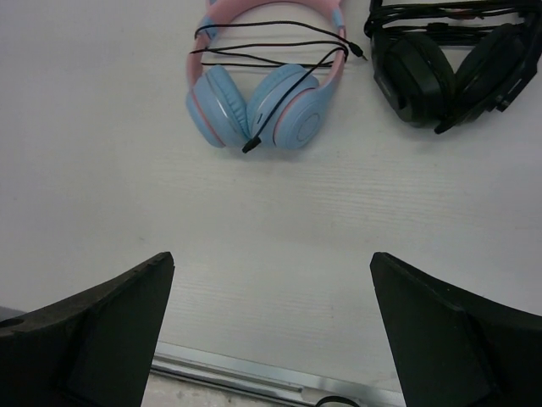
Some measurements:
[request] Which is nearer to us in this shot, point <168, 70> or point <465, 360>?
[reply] point <465, 360>
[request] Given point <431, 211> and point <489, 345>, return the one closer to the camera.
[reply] point <489, 345>
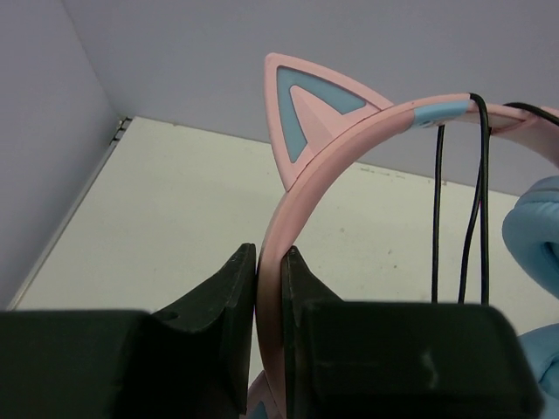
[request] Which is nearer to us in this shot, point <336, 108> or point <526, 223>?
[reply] point <336, 108>
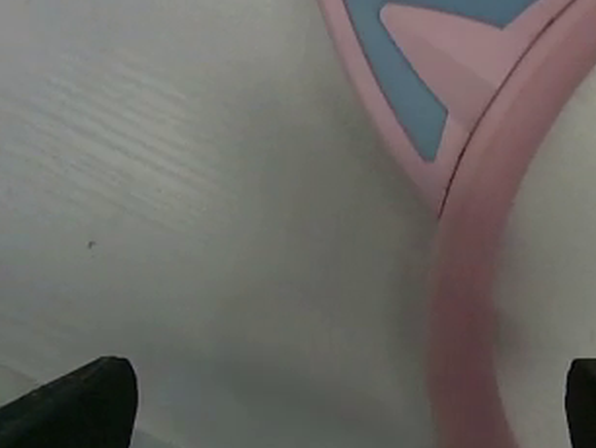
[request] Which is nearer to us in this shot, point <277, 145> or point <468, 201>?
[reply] point <468, 201>
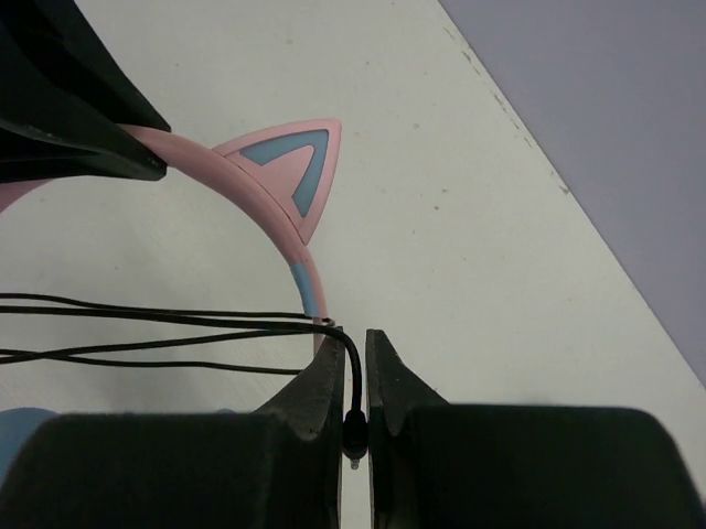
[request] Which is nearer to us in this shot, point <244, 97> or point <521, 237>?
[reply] point <244, 97>
